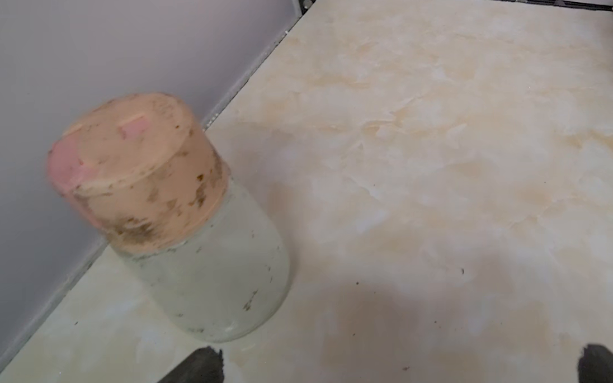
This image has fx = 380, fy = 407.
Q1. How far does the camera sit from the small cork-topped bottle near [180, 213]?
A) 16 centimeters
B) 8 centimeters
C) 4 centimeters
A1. A)

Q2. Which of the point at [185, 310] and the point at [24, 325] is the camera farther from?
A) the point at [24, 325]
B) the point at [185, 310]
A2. A)

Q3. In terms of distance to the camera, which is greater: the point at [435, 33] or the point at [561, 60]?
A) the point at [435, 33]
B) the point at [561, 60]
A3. A)

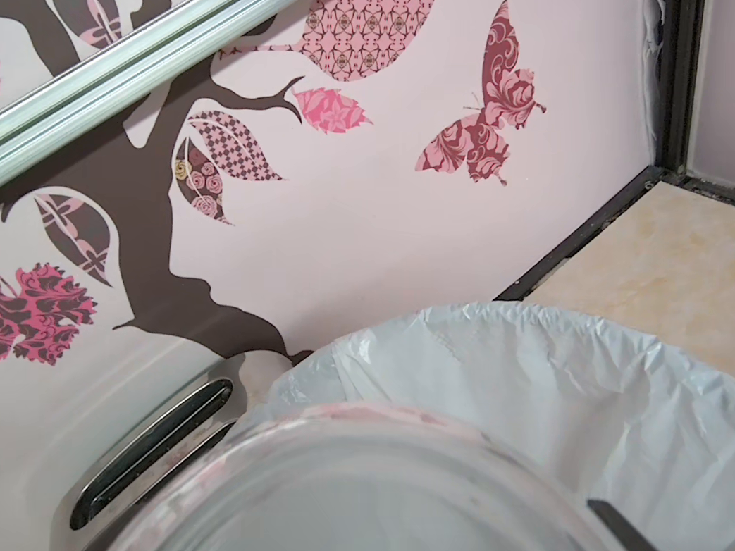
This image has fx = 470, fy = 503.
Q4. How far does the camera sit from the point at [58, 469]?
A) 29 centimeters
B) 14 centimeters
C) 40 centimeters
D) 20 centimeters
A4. C)

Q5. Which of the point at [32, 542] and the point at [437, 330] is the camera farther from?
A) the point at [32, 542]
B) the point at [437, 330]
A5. A)

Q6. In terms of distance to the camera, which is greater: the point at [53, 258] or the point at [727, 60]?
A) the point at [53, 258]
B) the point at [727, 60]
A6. B)

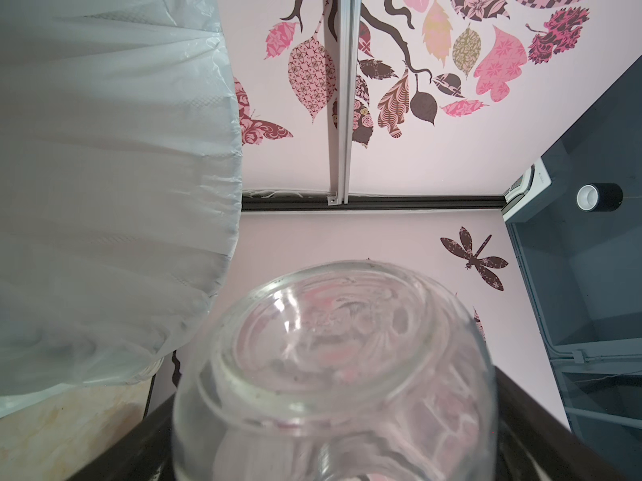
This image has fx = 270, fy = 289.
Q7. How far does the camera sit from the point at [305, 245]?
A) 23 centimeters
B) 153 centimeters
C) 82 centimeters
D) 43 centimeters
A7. C)

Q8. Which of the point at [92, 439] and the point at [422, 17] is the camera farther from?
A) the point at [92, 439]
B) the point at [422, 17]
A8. A)

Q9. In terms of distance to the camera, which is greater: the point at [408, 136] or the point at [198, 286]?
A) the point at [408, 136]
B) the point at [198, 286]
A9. A)

